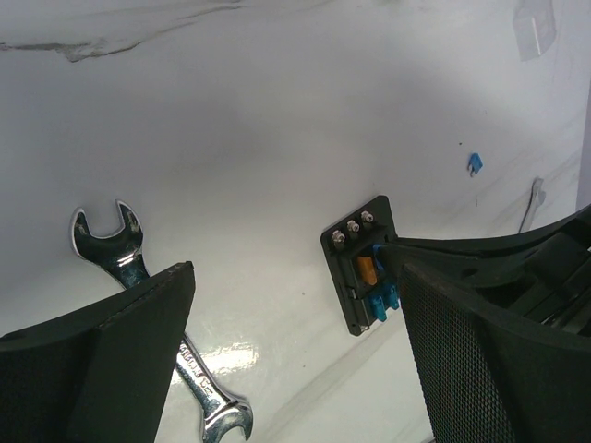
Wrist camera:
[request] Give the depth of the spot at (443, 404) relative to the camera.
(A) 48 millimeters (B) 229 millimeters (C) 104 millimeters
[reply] C
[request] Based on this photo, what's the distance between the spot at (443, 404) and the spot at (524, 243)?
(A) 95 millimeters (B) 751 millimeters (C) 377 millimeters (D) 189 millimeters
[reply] A
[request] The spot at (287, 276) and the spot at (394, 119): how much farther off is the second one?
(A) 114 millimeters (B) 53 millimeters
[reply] B
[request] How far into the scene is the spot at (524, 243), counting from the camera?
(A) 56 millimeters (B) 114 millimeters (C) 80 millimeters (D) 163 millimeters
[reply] D
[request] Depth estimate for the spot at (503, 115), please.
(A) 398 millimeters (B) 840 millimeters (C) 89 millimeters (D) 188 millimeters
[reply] A
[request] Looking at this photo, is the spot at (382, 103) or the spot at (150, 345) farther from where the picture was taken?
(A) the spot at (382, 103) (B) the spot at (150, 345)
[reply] A
